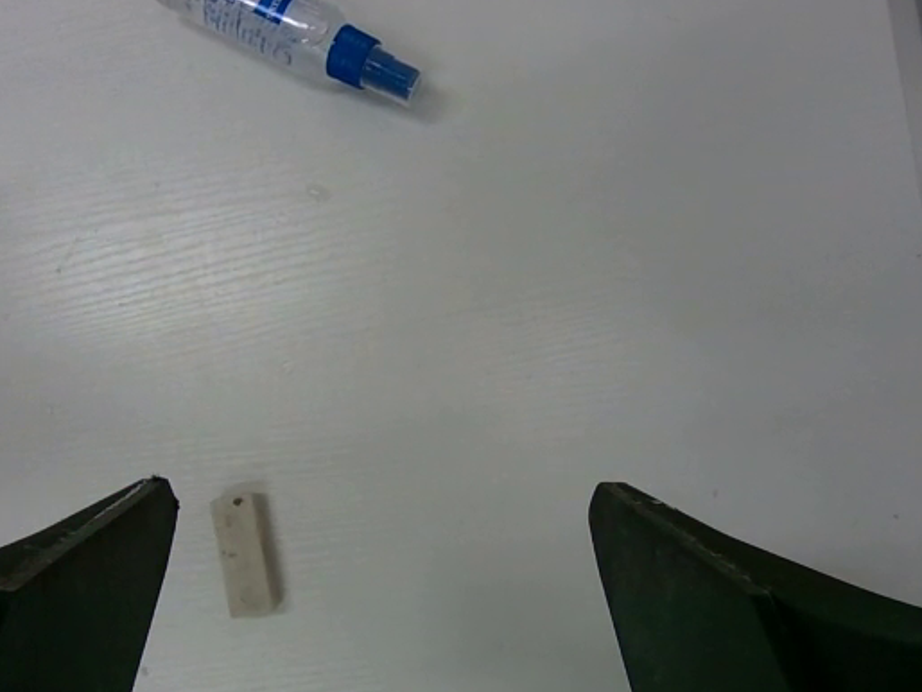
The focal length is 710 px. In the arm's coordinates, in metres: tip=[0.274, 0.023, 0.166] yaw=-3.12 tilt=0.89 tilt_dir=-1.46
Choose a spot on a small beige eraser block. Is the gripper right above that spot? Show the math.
Small beige eraser block: at (243, 526)
Going straight down, the gripper lands at: (426, 454)
Error right in the picture ≈ -0.082 m
Error up in the picture ≈ -0.031 m
Picture right, in the arm's axes = (cos(yaw), sin(yaw)) = (cos(-3.12), sin(-3.12)) = (-1.000, -0.022)
Picture up, in the arm's axes = (-sin(yaw), cos(yaw)) = (0.022, -1.000)
Move = error right * picture right + error up * picture up = -0.082 * (-1.000, -0.022) + (-0.031) * (0.022, -1.000) = (0.081, 0.033) m
Goal = tip + move = (0.274, 0.023) + (0.081, 0.033) = (0.355, 0.056) m
Distance to move = sqrt(0.081^2 + 0.033^2) = 0.087 m
Lined up (within 0.02 m)? 0.087 >= 0.02, so no
